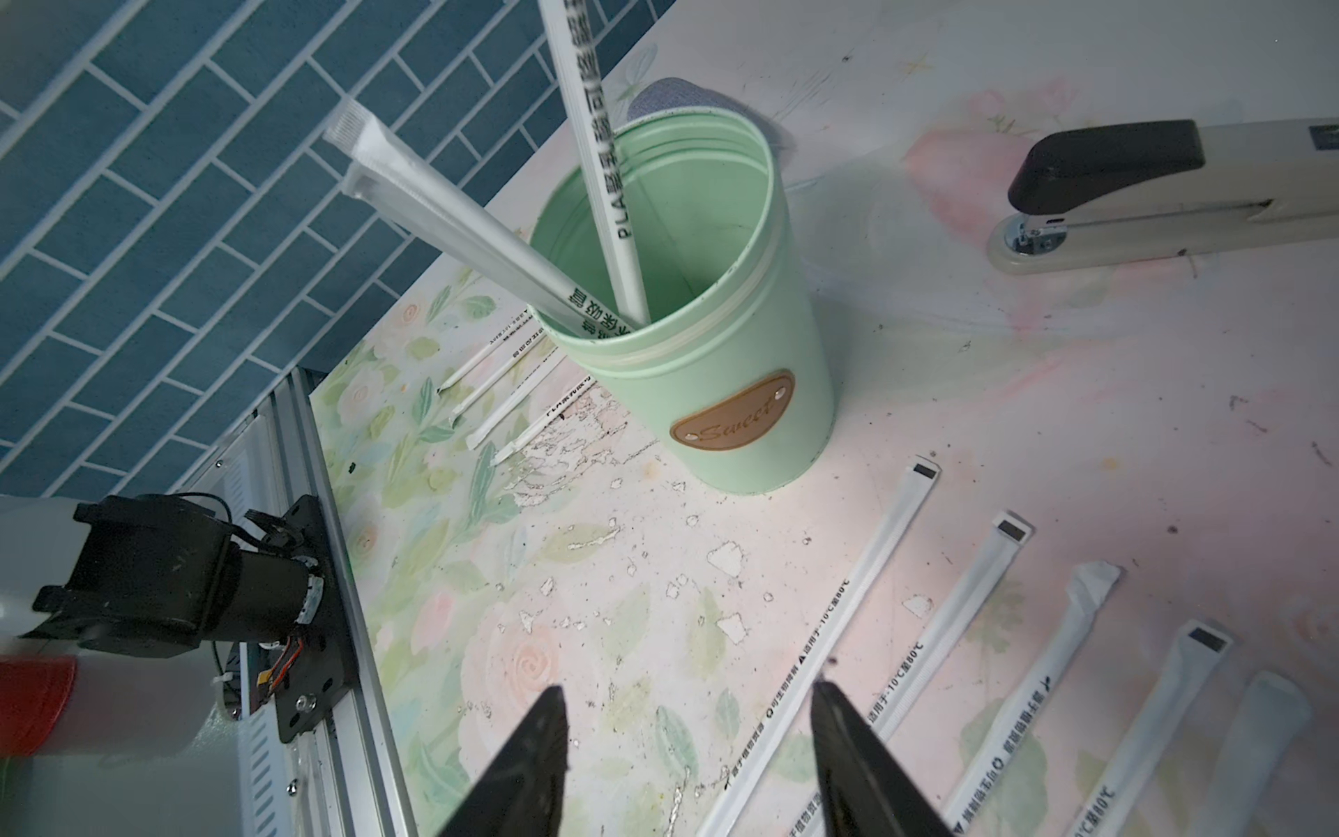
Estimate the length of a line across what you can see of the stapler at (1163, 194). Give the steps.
Actual span ≈ 6.4 cm
Edges: (1155, 121), (1171, 256)
Apparent span = sqrt((1171 - 1155)^2 + (256 - 121)^2) = 136 px
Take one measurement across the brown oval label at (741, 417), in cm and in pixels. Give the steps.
Actual span ≈ 5.3 cm
Edges: (688, 444), (793, 392)
Apparent span = sqrt((793 - 688)^2 + (444 - 392)^2) = 117 px
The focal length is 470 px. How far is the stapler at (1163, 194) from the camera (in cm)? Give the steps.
Depth = focal length * actual span / apparent span = 470 * 6.4 / 136 = 22.1 cm
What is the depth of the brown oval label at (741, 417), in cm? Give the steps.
Depth = focal length * actual span / apparent span = 470 * 5.3 / 117 = 21.3 cm
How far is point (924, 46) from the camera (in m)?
0.364
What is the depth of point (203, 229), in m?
0.462
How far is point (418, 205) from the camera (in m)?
0.139
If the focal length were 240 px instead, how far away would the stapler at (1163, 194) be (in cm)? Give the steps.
Depth = focal length * actual span / apparent span = 240 * 6.4 / 136 = 11.3 cm
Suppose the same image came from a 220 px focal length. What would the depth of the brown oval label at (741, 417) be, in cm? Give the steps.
Depth = focal length * actual span / apparent span = 220 * 5.3 / 117 = 10.0 cm
